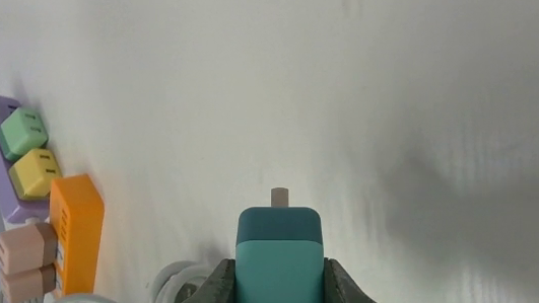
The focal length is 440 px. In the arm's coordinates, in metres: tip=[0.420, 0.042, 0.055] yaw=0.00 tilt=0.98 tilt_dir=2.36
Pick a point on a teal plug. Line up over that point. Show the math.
Teal plug: at (279, 235)
Spot straight below the gripper: (363, 237)
Gap right in the image ≈ 0.010 m (measured in the arm's xy plane; from this camera angle, the point appears left of the landing spot)
Gap up in the image ≈ 0.016 m
Image right, in the arm's axes = (cos(yaw), sin(yaw)) = (cos(0.00), sin(0.00)) = (1.000, 0.000)
Image up, in the arm's axes = (-sin(yaw), cos(yaw)) = (0.000, 1.000)
Move = gap right * image right + gap up * image up = 0.010 * (1.000, 0.000) + 0.016 * (0.000, 1.000) = (0.010, 0.016) m
Target = tip + move = (0.420, 0.042) + (0.010, 0.016) = (0.430, 0.058) m
Distance to move = sqrt(0.010^2 + 0.016^2) = 0.019 m
Already lined up (within 0.02 m)? 0.019 < 0.02, so yes
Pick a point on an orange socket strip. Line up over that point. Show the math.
Orange socket strip: at (76, 206)
Spot straight below the gripper: (363, 237)
Gap right in the image ≈ -0.295 m
Gap up in the image ≈ -0.035 m (measured in the arm's xy plane; from this camera angle, the point appears above the landing spot)
Image right, in the arm's axes = (cos(yaw), sin(yaw)) = (cos(0.00), sin(0.00)) = (1.000, 0.000)
Image up, in the arm's axes = (-sin(yaw), cos(yaw)) = (0.000, 1.000)
Move = gap right * image right + gap up * image up = -0.295 * (1.000, 0.000) + (-0.035) * (0.000, 1.000) = (-0.295, -0.035) m
Target = tip + move = (0.420, 0.042) + (-0.295, -0.035) = (0.125, 0.007) m
Distance to move = sqrt((-0.295)^2 + (-0.035)^2) = 0.297 m
Already lined up (within 0.02 m)? 0.297 >= 0.02, so no
